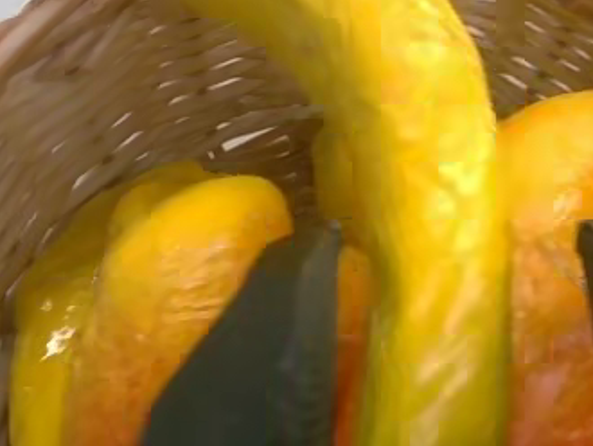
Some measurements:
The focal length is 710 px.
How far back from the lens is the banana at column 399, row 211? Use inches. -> ~4.4 in
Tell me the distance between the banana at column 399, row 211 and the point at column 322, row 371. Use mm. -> ~41 mm
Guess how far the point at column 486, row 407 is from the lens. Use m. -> ~0.099 m
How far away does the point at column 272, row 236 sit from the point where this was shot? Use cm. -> ~14.3 cm
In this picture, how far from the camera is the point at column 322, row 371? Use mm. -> ~77 mm
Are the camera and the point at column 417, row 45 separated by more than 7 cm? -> yes
